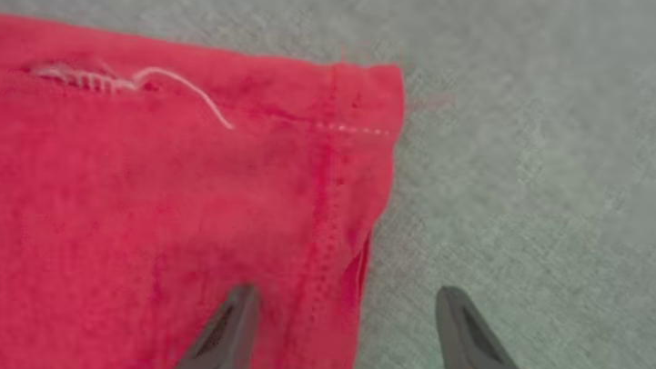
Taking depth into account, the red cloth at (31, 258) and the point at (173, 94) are 54 millimeters apart.
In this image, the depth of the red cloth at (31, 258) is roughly 111 millimeters.
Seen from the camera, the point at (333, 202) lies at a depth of 121 millimeters.
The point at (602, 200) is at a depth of 142 millimeters.
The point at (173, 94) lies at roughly 119 millimeters from the camera.
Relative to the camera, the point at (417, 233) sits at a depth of 126 millimeters.
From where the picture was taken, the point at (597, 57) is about 149 millimeters away.
